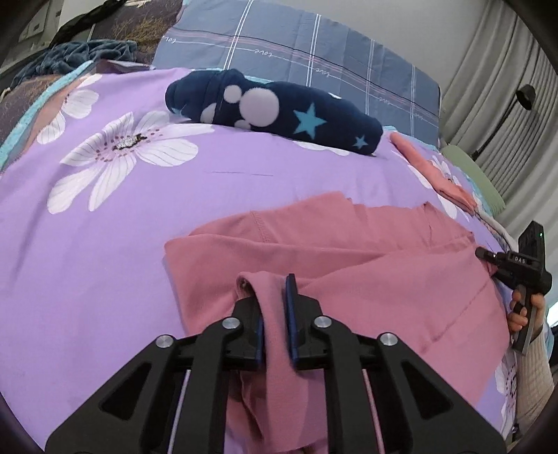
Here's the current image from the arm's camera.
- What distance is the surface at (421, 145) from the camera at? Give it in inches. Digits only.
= 25.7
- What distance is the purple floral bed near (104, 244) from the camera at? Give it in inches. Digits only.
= 4.9
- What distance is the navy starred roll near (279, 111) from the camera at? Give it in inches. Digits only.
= 11.5
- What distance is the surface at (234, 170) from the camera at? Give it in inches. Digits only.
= 8.4
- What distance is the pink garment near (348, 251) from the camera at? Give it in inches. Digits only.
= 6.2
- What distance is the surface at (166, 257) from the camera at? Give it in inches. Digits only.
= 5.2
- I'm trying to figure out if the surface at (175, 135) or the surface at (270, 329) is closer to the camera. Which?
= surface at (270, 329)
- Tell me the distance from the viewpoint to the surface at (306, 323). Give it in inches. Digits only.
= 3.3
